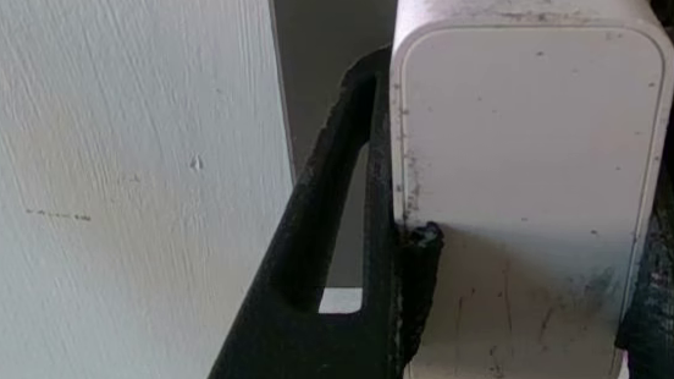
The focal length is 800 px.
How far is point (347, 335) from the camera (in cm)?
7.6
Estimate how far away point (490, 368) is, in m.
0.112
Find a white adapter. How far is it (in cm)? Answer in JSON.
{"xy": [534, 61], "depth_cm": 8.7}
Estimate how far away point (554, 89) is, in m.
0.089
